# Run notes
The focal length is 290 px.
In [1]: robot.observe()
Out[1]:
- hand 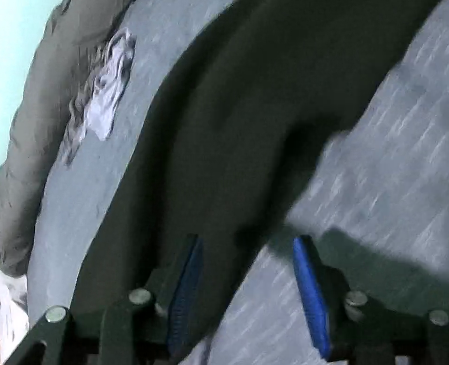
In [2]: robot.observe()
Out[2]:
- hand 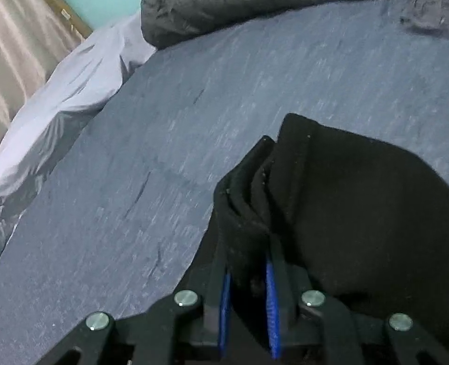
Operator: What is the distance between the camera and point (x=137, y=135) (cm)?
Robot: About 59.6 cm
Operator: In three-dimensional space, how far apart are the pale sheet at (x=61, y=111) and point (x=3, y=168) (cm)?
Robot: About 24.6 cm
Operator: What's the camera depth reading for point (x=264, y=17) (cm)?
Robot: About 66.8 cm
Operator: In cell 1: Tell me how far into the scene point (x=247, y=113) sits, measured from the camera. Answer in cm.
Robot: About 16.5 cm
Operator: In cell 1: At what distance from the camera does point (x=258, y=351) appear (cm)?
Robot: About 14.1 cm
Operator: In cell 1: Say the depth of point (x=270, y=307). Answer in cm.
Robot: About 14.3 cm
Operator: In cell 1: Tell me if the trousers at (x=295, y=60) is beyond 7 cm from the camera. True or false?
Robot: True
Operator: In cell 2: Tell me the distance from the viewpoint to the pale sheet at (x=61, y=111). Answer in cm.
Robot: About 74.2 cm
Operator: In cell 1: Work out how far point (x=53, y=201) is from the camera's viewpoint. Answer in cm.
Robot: About 69.1 cm
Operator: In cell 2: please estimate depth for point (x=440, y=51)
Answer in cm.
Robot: About 32.1 cm
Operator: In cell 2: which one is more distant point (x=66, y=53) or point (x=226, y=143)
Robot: Point (x=66, y=53)
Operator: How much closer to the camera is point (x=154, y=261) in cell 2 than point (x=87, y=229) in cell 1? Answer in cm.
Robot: 5.8 cm
